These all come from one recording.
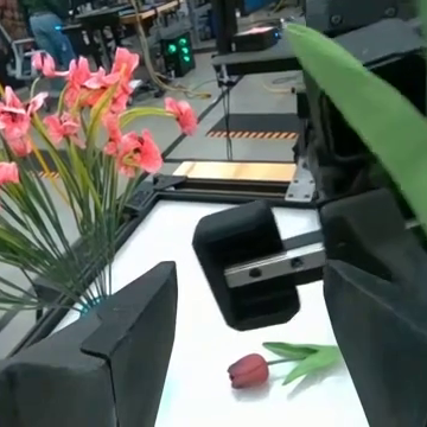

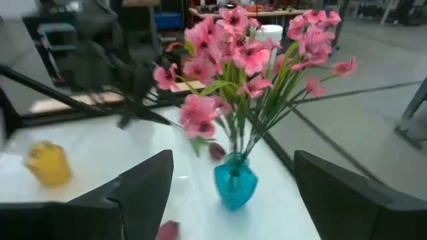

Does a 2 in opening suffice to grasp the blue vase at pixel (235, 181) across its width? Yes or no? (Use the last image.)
no
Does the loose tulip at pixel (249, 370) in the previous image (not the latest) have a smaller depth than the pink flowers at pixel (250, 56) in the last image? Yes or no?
no
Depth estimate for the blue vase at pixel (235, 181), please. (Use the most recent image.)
16.0 in
